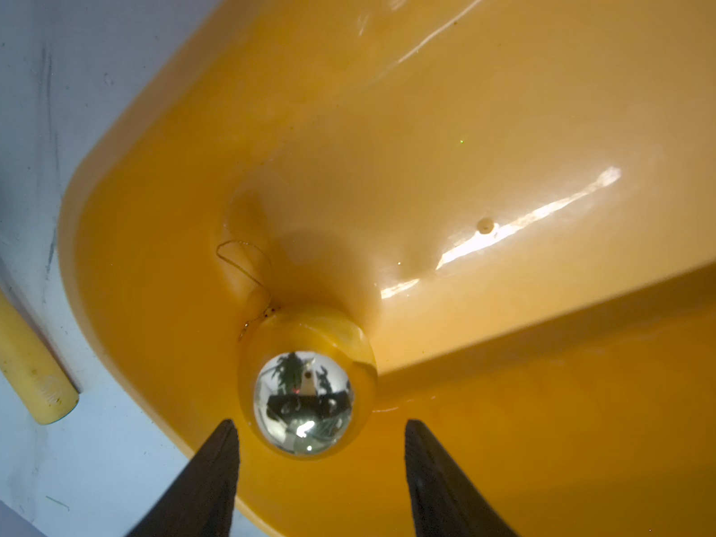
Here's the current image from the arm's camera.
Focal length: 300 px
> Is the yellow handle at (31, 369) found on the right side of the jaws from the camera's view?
no
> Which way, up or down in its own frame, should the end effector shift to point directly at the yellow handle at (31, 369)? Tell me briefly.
It's down in the gripper's frame.
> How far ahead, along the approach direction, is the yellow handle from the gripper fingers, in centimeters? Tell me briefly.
About 8.2 cm along the axis.
